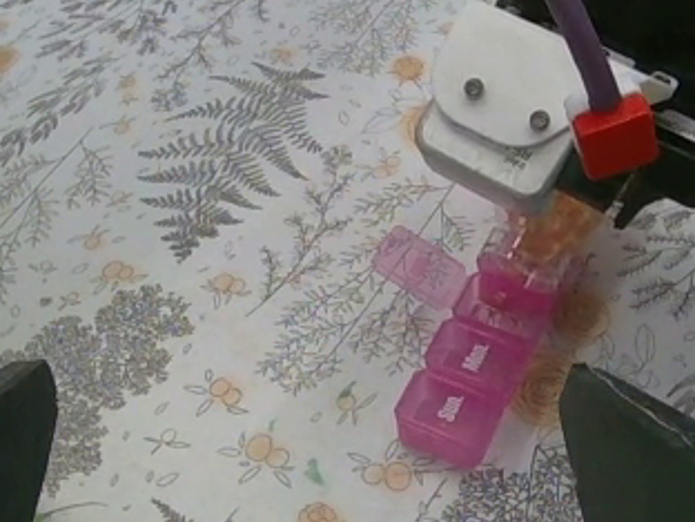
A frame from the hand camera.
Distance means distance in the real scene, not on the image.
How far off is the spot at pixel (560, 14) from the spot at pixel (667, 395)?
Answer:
~0.225 meters
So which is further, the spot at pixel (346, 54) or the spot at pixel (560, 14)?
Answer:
the spot at pixel (346, 54)
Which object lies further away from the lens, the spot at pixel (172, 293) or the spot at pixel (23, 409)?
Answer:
the spot at pixel (172, 293)
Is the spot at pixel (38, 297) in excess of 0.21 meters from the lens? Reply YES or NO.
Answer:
YES
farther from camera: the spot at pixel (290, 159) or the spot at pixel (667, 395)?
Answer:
the spot at pixel (290, 159)
